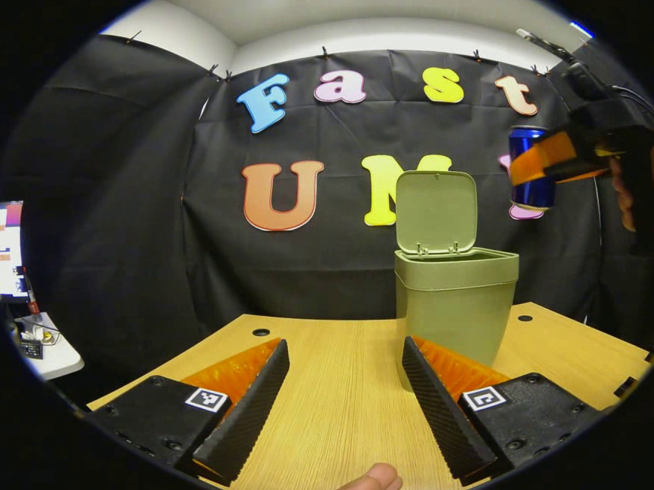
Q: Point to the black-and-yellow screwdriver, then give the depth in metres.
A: This photo doesn't show any black-and-yellow screwdriver.
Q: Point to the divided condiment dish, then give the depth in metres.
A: I'd need a view that shows the divided condiment dish, and this one doesn't.
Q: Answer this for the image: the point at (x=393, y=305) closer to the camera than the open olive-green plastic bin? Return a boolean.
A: false
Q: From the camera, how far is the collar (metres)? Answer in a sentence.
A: I don't see any collar in this image.
